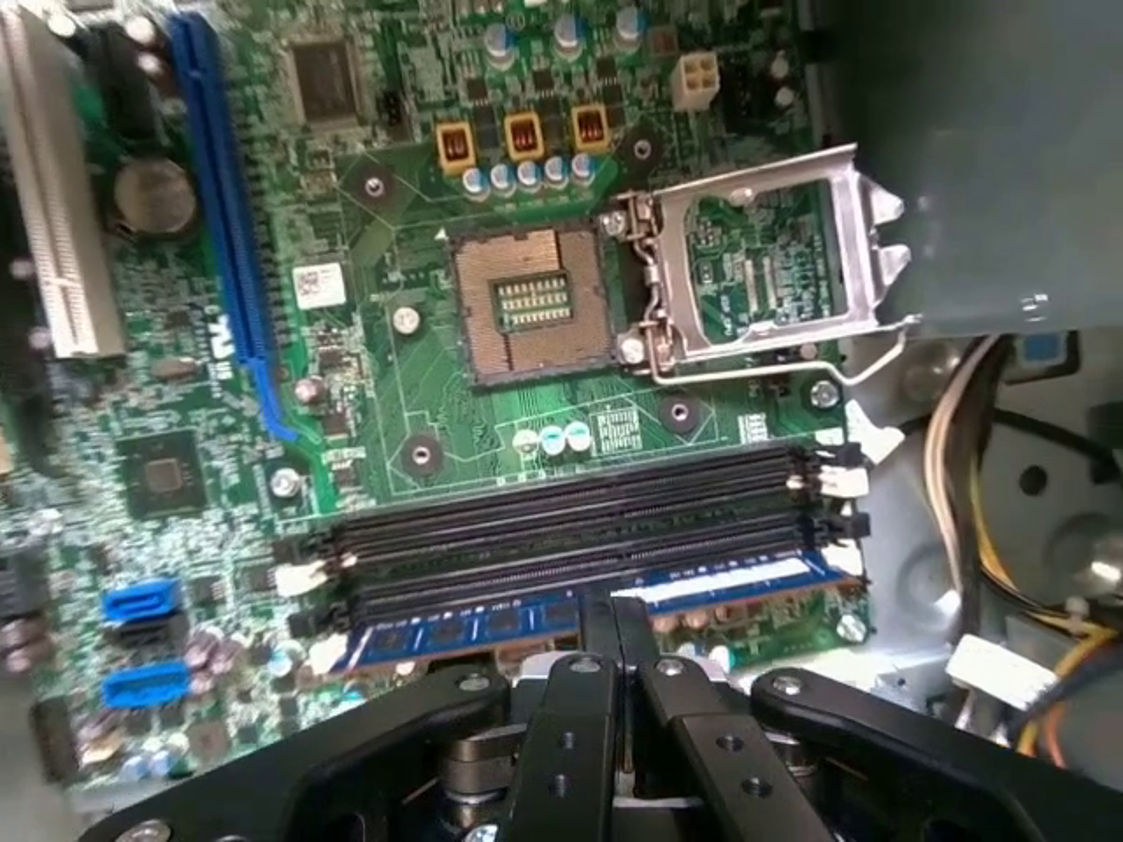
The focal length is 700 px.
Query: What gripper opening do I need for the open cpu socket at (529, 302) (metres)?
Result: 0.040 metres wide.
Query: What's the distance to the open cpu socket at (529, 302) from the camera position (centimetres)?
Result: Approximately 19.4 centimetres.
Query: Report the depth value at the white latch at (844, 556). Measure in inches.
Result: 7.5 inches from the camera.
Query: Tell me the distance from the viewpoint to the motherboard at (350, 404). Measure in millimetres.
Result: It's roughly 194 millimetres from the lens.
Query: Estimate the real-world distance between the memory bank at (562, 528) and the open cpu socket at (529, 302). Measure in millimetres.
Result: Approximately 64 millimetres.
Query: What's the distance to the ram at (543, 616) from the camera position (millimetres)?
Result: It's about 186 millimetres away.
